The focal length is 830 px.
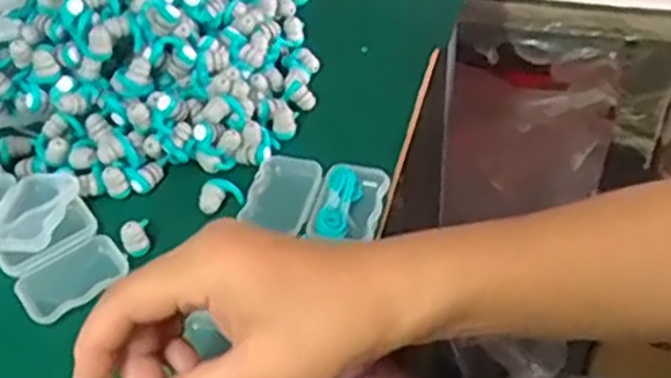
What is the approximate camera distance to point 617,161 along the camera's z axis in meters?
0.812

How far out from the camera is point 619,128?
786 millimetres

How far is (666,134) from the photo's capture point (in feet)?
2.569

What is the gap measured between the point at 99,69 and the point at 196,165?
8.6cm

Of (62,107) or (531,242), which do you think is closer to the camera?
(531,242)

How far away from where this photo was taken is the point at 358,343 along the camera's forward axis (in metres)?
0.299

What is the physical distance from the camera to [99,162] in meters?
0.479

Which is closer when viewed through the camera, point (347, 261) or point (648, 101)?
point (347, 261)

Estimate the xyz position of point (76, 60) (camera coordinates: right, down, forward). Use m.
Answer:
(-0.156, -0.077, 0.497)

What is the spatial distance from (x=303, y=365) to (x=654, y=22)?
20.67 inches

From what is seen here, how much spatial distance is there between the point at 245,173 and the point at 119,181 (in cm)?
7.3

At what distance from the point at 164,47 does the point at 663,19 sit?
425 mm

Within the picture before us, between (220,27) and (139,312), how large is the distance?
27.6 centimetres

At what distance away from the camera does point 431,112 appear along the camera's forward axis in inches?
30.18

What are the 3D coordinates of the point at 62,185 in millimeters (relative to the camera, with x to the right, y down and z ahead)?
(-158, -2, 479)

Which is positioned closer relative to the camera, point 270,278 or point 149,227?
point 270,278

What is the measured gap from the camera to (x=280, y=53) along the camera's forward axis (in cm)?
54.7

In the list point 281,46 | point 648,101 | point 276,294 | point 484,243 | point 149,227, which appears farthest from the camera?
point 648,101

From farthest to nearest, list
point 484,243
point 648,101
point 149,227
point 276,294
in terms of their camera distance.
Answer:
point 648,101 > point 149,227 > point 484,243 > point 276,294

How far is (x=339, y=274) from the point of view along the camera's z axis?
304mm

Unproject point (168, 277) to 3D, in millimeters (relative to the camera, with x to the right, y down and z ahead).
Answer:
(-61, 32, 301)

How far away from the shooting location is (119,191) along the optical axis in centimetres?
48.1

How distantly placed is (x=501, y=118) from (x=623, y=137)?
0.152 m
